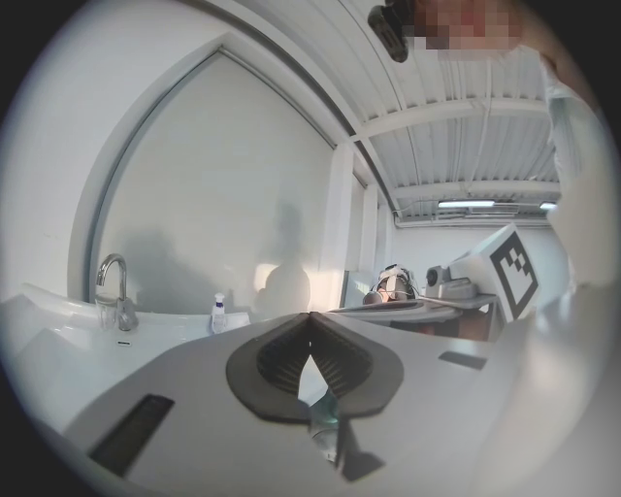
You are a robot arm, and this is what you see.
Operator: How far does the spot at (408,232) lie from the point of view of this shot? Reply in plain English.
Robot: Estimated at 3.38 m.
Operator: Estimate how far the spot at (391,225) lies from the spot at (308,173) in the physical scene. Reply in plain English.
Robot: It's about 2.65 m.
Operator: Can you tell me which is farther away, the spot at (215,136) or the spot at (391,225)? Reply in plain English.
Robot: The spot at (391,225) is more distant.
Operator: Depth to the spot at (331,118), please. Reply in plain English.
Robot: The camera is 1.21 m from the spot at (331,118).
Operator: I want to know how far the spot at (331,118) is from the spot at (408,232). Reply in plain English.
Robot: Around 3.31 m, point to point.
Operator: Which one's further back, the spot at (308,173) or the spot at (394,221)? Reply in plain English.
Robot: That would be the spot at (394,221).
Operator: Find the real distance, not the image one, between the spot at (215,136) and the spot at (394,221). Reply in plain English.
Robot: Straight line: 3.91 m.
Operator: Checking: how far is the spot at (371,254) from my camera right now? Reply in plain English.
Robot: About 2.03 m.
